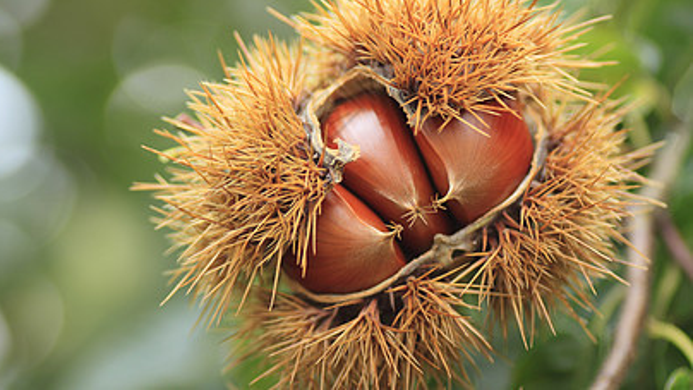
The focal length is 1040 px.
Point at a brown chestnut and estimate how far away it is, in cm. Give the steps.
Location: (386, 167)
Edges: (349, 100), (431, 244)
Size in the image = sqrt((431 - 349)^2 + (244 - 100)^2) = 166 px
Real size: about 2.8 cm
Distance = focal length * real size / size in the image = 1040 * 2.8 / 166 = 17.5 cm
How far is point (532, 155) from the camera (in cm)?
18.1
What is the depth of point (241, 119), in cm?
17.5
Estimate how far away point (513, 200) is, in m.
0.176
